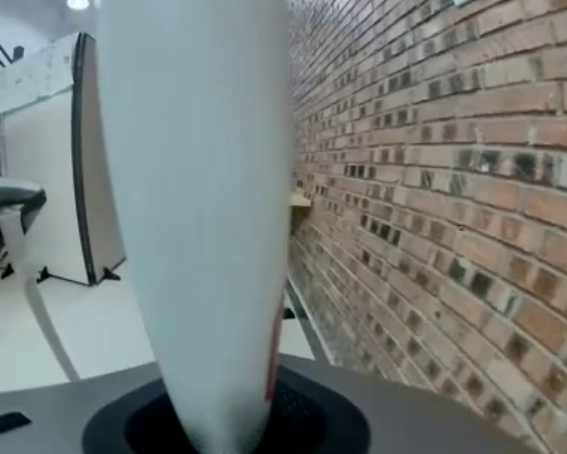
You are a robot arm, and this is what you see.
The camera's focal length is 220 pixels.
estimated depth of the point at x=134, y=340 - 0.92 m
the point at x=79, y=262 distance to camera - 1.16 m
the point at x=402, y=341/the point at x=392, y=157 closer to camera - the point at x=402, y=341
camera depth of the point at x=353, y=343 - 0.81 m
